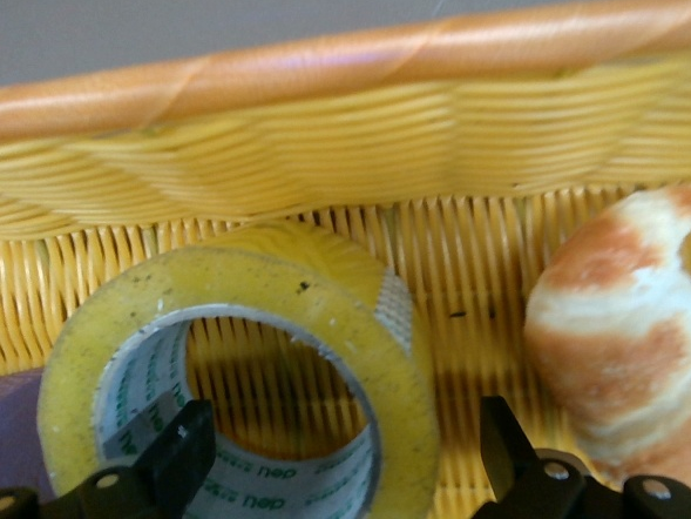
Q1. Are the gripper fingertips closer than 0.04 m to the tape near <293, 277>?
A1. no

Q2. In a straight line, how far is the basket near <454, 143> from the fingertips?
A2. 0.10 m

